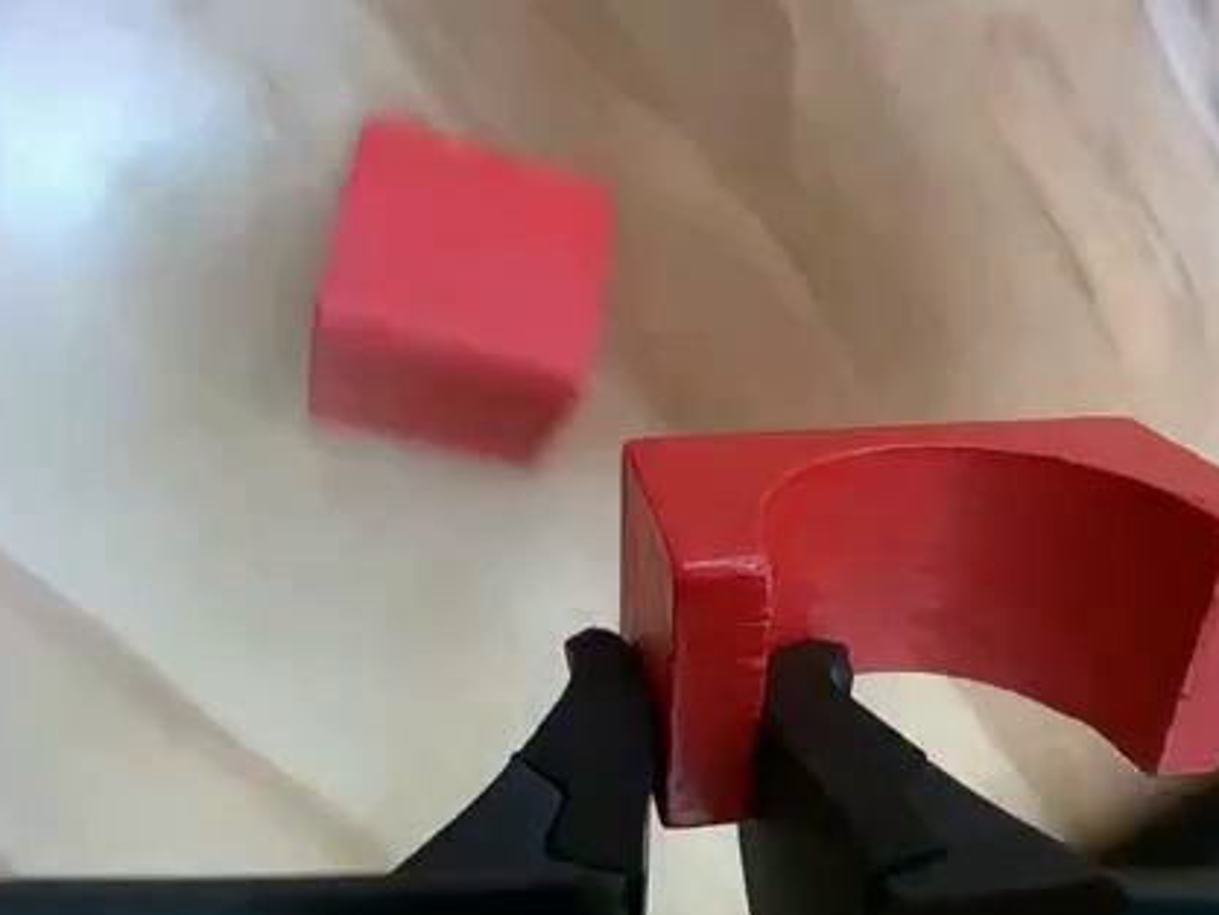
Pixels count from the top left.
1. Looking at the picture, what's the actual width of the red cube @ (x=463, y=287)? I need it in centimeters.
Approximately 3.1cm.
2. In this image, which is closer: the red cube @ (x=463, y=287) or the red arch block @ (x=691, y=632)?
The red arch block, it seems.
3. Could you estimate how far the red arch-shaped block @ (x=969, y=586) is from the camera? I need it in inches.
The camera is 4.3in from the red arch-shaped block @ (x=969, y=586).
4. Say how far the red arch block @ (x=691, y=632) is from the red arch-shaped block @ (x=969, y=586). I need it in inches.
Around 1.7in.
